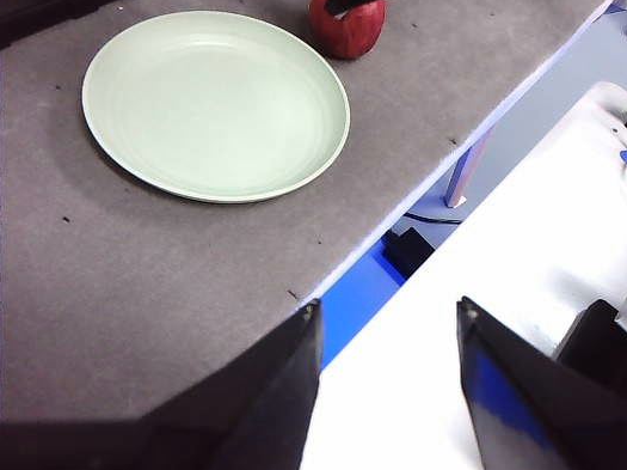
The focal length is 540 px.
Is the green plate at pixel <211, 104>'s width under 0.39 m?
Yes
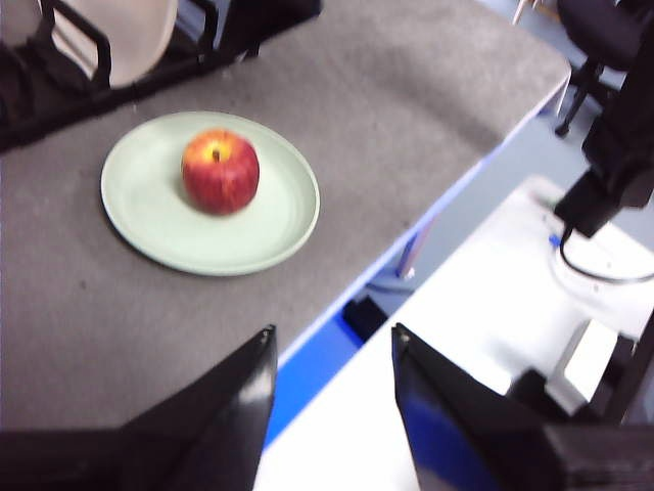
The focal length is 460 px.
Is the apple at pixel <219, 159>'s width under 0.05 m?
No
